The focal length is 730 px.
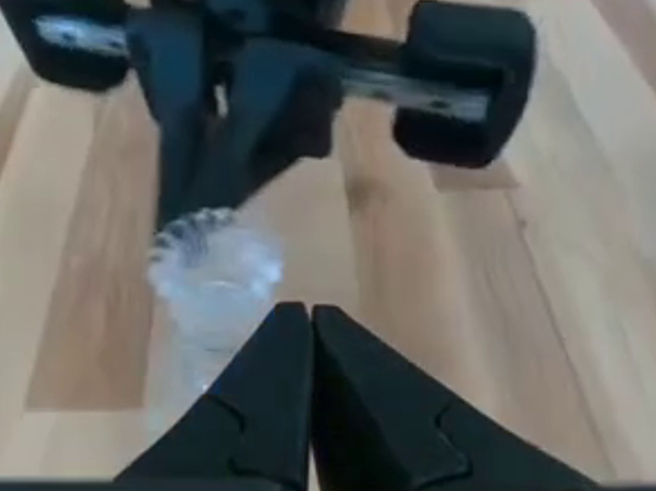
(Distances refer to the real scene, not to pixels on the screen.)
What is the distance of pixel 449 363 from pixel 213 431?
0.236 metres

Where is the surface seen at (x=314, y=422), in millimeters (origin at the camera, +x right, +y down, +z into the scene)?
(-2, 21, 89)

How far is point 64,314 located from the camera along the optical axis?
1.003 ft

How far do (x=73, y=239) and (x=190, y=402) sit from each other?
0.107m

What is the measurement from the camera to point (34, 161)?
374 mm

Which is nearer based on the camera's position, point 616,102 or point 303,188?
point 303,188

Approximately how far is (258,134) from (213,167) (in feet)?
0.058

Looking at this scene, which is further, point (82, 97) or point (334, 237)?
point (82, 97)

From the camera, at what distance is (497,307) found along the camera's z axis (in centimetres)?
31.5

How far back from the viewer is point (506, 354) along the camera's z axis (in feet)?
0.978

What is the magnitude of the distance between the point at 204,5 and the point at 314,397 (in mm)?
190

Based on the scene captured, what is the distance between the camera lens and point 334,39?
0.247 m

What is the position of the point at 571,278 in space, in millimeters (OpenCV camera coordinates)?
(101, 13, 326)

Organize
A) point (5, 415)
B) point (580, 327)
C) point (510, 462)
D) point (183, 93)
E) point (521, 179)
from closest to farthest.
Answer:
point (510, 462) → point (183, 93) → point (5, 415) → point (580, 327) → point (521, 179)

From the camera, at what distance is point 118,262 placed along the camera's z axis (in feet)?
1.074

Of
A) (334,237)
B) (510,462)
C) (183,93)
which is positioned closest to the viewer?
(510,462)

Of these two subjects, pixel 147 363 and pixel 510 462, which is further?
pixel 147 363

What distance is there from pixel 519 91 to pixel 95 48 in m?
0.155

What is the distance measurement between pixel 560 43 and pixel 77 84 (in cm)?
29.4

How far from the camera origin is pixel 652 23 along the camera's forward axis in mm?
468

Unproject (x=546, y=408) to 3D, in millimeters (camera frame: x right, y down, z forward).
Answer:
(78, 59, 283)

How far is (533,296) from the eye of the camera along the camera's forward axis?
1.046 ft

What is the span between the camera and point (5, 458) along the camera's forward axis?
0.260 meters
